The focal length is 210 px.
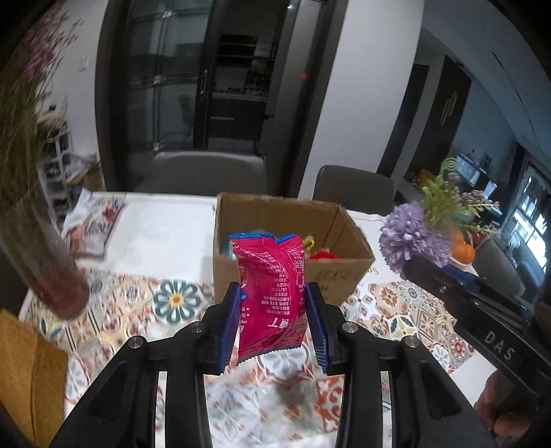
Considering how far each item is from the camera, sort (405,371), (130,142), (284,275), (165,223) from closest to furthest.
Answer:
(405,371)
(284,275)
(165,223)
(130,142)

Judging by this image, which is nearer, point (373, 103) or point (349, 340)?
point (349, 340)

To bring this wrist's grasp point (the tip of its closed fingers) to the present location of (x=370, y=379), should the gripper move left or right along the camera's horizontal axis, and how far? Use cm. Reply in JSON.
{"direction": "right", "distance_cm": 3.1}

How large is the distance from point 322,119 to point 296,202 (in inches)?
43.89

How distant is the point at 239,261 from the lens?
111 mm

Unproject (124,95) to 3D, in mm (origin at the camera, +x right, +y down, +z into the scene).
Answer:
(-1043, -971, 968)

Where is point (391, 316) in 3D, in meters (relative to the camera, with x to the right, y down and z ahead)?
(0.262, 0.181, 0.391)

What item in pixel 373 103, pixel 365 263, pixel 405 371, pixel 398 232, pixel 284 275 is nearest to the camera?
pixel 405 371

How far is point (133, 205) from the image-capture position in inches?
20.04

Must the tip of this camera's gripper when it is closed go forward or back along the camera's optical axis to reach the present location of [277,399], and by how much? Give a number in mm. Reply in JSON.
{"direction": "forward", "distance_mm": 115}

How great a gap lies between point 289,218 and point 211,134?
3.101 m

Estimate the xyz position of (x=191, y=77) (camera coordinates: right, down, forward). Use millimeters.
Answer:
(-517, -999, 1005)

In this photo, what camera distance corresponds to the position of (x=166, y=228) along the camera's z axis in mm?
470

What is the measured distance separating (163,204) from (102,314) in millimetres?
348

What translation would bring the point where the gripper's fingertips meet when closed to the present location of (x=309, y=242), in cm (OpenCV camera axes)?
(7.4, -1.9, 29.0)

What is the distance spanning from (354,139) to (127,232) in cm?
143.6

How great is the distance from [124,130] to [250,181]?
4.317 ft

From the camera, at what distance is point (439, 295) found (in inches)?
3.88

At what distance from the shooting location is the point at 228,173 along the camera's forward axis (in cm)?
59.9

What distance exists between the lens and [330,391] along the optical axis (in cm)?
26.4

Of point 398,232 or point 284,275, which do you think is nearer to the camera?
point 284,275

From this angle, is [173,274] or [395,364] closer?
[395,364]

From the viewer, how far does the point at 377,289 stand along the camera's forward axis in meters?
0.445

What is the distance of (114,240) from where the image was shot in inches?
15.95

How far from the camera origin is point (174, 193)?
583 millimetres

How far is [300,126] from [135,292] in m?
1.408

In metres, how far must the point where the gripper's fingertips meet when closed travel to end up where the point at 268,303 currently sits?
0.023
